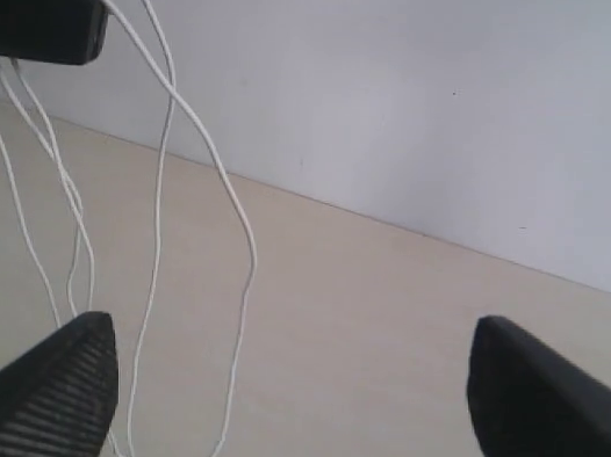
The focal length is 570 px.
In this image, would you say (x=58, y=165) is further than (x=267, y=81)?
Yes

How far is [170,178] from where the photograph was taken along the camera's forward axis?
69.6 cm

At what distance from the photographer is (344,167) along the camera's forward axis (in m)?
0.630

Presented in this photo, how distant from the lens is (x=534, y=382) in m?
0.096

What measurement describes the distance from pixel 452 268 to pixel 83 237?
0.372 meters

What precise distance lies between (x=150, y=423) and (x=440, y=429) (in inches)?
8.25

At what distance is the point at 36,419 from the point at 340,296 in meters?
0.462

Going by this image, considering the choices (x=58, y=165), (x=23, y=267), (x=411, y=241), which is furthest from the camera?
(x=58, y=165)

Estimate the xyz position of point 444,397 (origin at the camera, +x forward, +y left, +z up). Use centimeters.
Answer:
(45.5, -10.7, -13.0)

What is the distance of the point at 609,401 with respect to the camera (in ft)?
0.286

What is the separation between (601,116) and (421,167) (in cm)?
16.7

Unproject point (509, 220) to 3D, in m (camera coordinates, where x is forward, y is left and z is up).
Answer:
(0.574, -0.201, 0.008)

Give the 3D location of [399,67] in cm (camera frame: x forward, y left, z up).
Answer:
(54.5, -9.0, 15.5)

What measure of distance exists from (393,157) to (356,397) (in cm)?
25.6

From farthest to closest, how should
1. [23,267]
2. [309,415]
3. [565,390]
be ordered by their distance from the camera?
1. [23,267]
2. [309,415]
3. [565,390]

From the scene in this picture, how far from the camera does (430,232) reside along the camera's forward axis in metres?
0.622

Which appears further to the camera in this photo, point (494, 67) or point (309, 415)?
point (494, 67)

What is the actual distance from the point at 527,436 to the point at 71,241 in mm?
557

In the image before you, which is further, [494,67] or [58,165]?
[58,165]

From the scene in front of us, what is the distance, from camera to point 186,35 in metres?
0.639

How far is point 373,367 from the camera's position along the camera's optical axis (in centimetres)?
47.4

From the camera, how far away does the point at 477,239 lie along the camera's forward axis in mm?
600

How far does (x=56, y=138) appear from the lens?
0.761m
